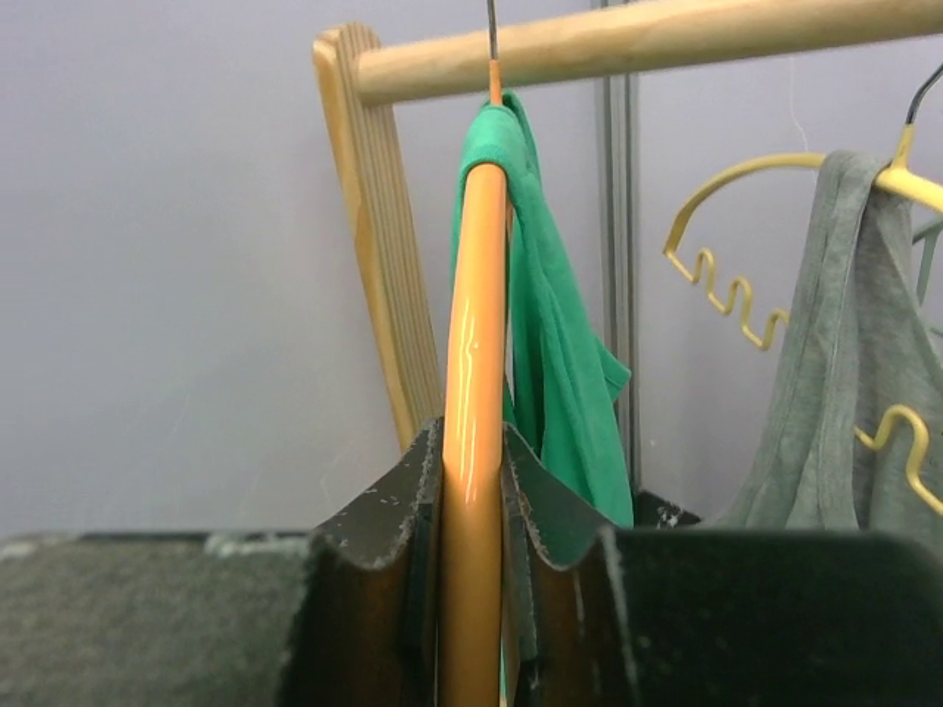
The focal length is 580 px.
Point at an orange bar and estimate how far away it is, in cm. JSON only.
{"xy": [469, 617], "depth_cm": 9.6}
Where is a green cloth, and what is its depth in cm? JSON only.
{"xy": [568, 379], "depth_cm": 18.3}
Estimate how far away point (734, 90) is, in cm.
51.2
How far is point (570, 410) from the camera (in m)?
0.184
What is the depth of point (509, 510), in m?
0.089
